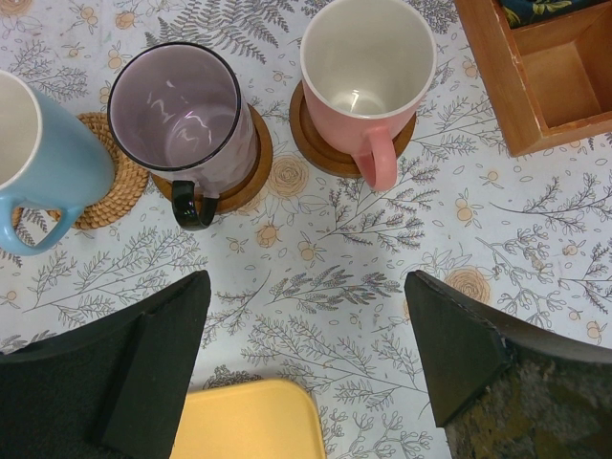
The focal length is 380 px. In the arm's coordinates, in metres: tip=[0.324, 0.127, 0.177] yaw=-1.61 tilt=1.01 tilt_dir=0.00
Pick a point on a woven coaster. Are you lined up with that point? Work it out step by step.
Woven coaster: pixel (116, 205)
Where the gripper would land if lowered straight down: (321, 284)
Offset right in the image ~ -0.180 m
Offset up in the image ~ 0.068 m
Image right, in the arm's axes = (cos(yaw), sin(yaw)) = (cos(-1.61), sin(-1.61)) = (-0.039, -0.999)
Image up, in the arm's axes = (-sin(yaw), cos(yaw)) = (0.999, -0.039)
Move = offset right * image right + offset up * image up = -0.180 * (-0.039, -0.999) + 0.068 * (0.999, -0.039) = (0.075, 0.177) m
New position = tip + move = (0.324, 0.127) + (0.075, 0.177) = (0.399, 0.304) m
Distance to move = sqrt(0.075**2 + 0.177**2) = 0.192 m
Lined up (within 0.02 m)? 0.192 >= 0.02, so no
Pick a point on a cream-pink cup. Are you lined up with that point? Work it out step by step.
Cream-pink cup: pixel (368, 50)
Where the gripper would land if lowered straight down: (321, 284)
Offset right in the image ~ 0.037 m
Offset up in the image ~ 0.168 m
Image right, in the arm's axes = (cos(yaw), sin(yaw)) = (cos(-1.61), sin(-1.61)) = (-0.039, -0.999)
Image up, in the arm's axes = (-sin(yaw), cos(yaw)) = (0.999, -0.039)
Move = offset right * image right + offset up * image up = 0.037 * (-0.039, -0.999) + 0.168 * (0.999, -0.039) = (0.166, -0.044) m
New position = tip + move = (0.324, 0.127) + (0.166, -0.044) = (0.490, 0.083) m
Distance to move = sqrt(0.166**2 + (-0.044)**2) = 0.172 m
Lined up (within 0.02 m)? 0.172 >= 0.02, so no
